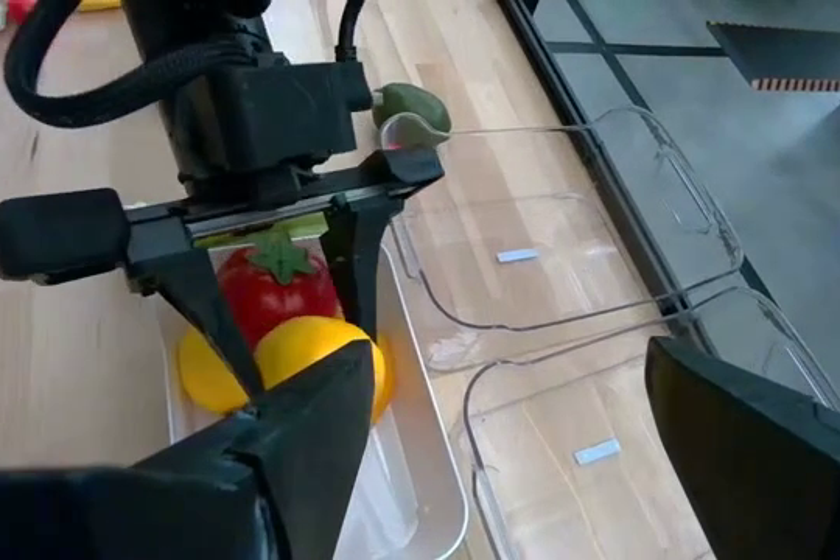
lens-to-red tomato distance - 266 millimeters.
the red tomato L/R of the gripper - Left.
